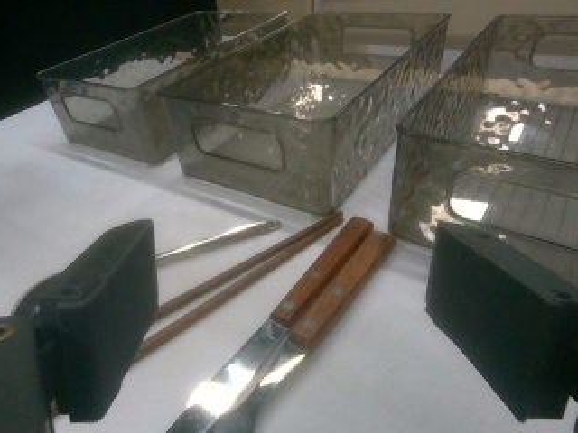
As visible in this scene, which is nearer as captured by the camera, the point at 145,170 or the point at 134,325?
the point at 134,325

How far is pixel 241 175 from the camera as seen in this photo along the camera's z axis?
0.995 feet

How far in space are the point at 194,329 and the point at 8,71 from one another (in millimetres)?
595

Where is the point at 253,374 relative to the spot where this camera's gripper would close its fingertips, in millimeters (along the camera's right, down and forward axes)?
(-17, 71, 80)

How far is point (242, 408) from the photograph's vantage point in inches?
7.06

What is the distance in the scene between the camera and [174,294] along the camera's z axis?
9.36 inches

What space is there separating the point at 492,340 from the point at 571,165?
13.4cm

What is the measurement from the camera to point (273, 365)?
0.196 m

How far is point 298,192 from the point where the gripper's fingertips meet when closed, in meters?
0.169

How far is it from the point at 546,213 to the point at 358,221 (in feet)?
0.388

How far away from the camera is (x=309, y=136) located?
246mm

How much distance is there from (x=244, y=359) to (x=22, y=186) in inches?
11.70

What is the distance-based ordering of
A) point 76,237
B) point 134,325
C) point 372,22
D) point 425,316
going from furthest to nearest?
1. point 372,22
2. point 76,237
3. point 425,316
4. point 134,325

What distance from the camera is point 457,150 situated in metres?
0.202

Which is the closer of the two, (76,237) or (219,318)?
(219,318)

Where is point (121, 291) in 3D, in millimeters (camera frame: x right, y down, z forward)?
(-32, 14, 73)

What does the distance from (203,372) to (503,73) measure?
1.296ft

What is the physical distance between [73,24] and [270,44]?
0.418m

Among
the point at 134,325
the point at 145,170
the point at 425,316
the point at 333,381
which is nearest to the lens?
the point at 134,325

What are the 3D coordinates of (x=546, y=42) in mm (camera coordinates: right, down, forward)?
(231, -157, 372)

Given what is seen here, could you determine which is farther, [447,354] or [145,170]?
[145,170]

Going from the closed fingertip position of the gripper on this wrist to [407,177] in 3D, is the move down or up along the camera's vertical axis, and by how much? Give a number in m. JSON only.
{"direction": "up", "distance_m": 0.029}

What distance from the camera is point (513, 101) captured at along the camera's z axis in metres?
0.406

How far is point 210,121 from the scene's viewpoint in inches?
11.28

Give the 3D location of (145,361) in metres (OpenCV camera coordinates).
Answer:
(-0.076, 0.077, 0.202)

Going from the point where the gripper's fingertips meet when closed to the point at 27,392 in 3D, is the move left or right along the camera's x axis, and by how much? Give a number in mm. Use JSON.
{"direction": "left", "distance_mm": 31}

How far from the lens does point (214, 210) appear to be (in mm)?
304
